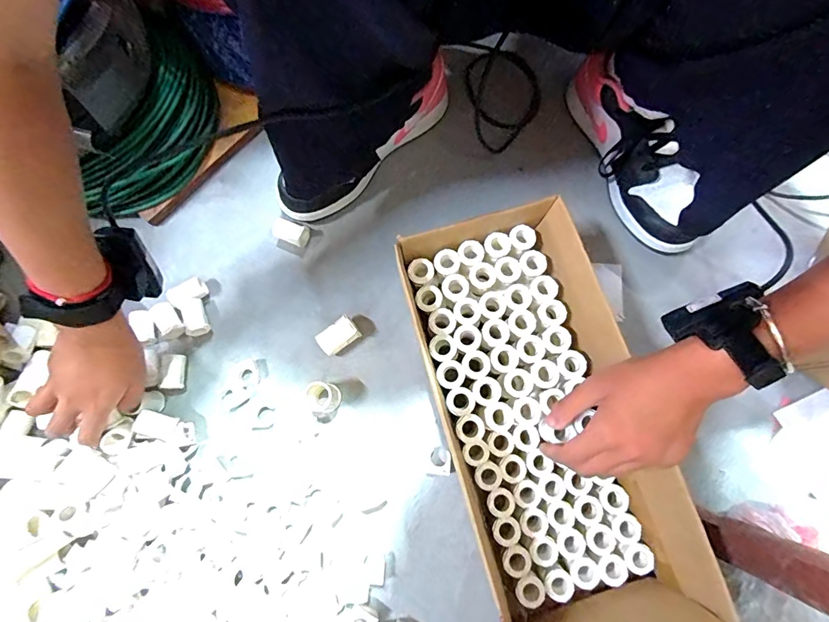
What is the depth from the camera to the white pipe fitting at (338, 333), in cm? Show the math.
Opposite edges: (320, 349), (355, 323)
Real span across the view ≈ 4.8 cm
Span in pixels = sqrt((355 - 320)^2 + (349 - 323)^2) = 44 px
Focal length ≈ 410 px
Depth = focal length * real span / span in pixels = 410 * 4.8 / 44 = 44.7 cm
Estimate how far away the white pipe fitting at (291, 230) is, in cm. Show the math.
Opposite edges: (272, 225), (310, 239)
Real span across the view ≈ 4.8 cm
Span in pixels = sqrt((310 - 272)^2 + (239 - 225)^2) = 40 px
Depth = focal length * real span / span in pixels = 410 * 4.8 / 40 = 49.2 cm
